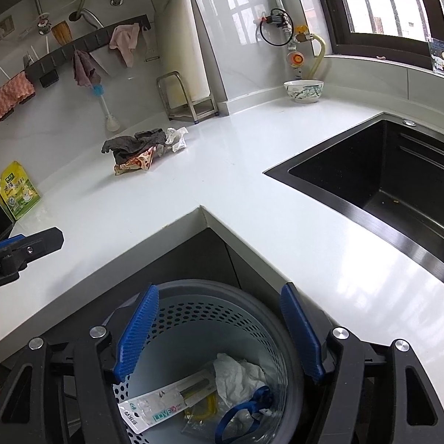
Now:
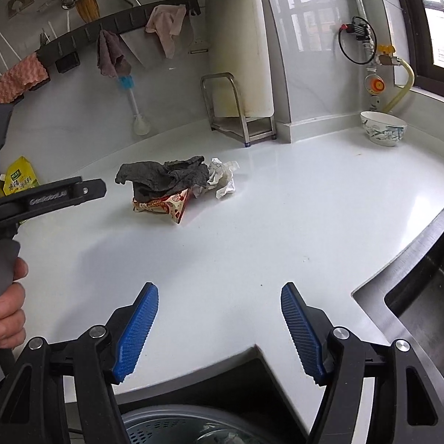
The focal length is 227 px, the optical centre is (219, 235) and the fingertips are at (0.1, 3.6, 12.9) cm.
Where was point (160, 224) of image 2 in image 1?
[136, 175]
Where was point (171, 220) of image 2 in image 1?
[143, 170]
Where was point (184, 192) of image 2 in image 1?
[150, 149]
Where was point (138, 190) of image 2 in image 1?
[118, 154]
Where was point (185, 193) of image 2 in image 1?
[151, 149]
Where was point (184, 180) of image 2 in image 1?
[150, 142]
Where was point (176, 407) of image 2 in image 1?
[174, 282]
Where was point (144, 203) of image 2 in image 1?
[124, 163]
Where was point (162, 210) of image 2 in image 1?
[136, 166]
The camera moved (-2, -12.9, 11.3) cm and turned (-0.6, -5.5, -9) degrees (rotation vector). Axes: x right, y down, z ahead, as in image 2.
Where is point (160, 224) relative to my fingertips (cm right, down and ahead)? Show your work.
Match in image 1: (136, 175)
Lens distortion: too large to triangulate
Depth by eye ≈ 31.4 cm
Right of the camera ≈ -8.4 cm
Down from the camera ≈ -1.5 cm
Offset = (right, down, depth) − fingertips = (-8.4, -1.5, 31.4) − (0.1, 3.6, 12.9) = (-8.5, -5.1, 18.5) cm
Between the fingers? no
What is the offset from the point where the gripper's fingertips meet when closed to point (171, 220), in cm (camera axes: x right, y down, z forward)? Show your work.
Match in image 1: (143, 170)
Lens distortion: too large to triangulate
Depth by eye ≈ 31.5 cm
Right of the camera = (x − centre x) × depth ÷ focal length = (171 − 219) × 31.5 ÷ 227 = -6.7 cm
Down from the camera = (y − centre y) × depth ÷ focal length = (220 − 235) × 31.5 ÷ 227 = -2.1 cm
Offset = (right, down, depth) − fingertips = (-6.7, -2.1, 31.5) − (0.1, 3.6, 12.9) = (-6.8, -5.7, 18.6) cm
Between the fingers? no
